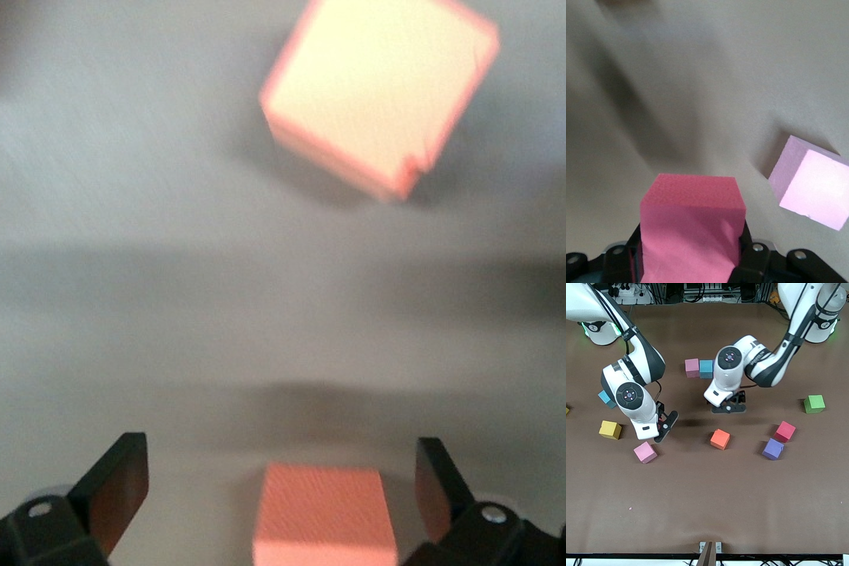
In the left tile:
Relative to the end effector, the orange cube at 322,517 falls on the right.
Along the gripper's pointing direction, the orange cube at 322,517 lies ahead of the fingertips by 0.043 metres.
